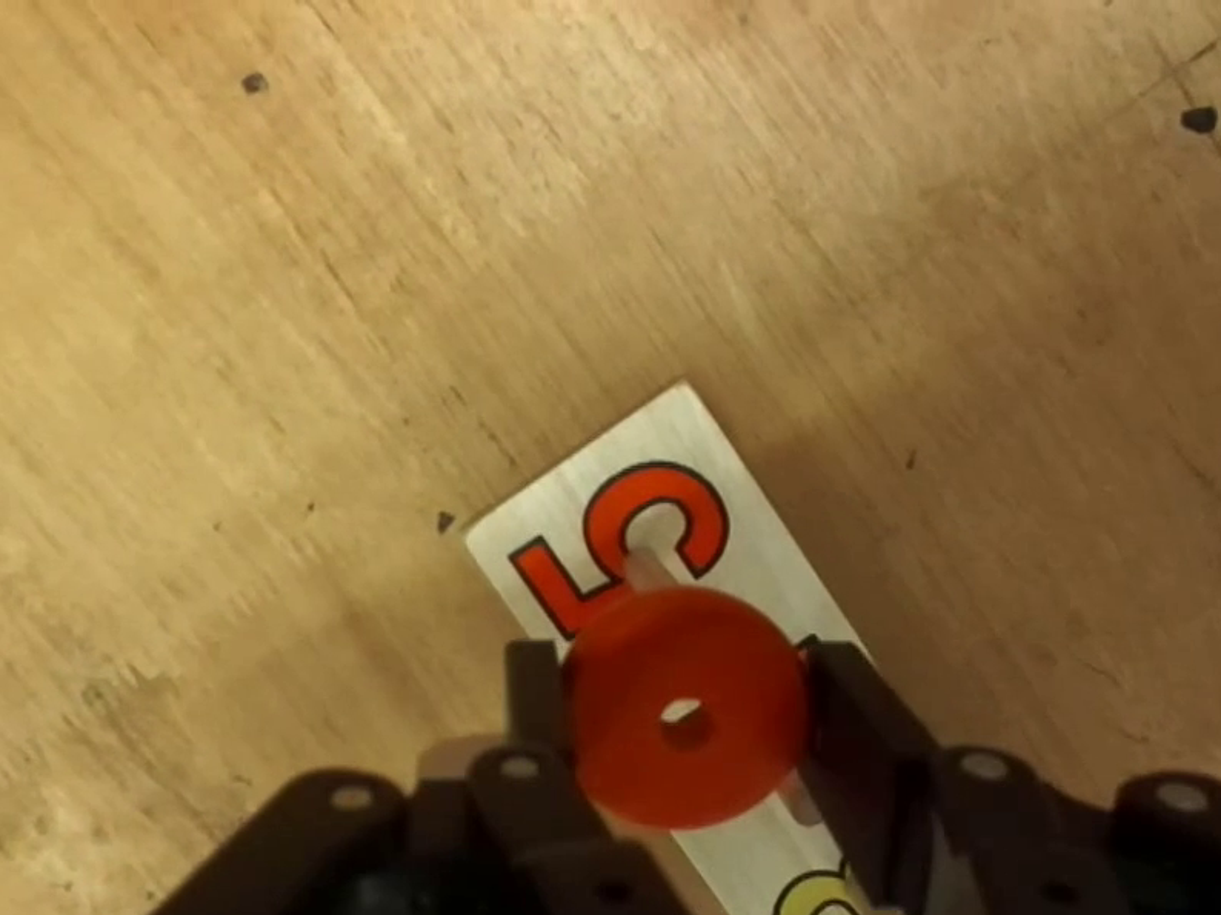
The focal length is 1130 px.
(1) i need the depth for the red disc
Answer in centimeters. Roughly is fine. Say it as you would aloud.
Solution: sixteen centimetres
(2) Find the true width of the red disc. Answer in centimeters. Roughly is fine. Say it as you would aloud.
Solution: four centimetres
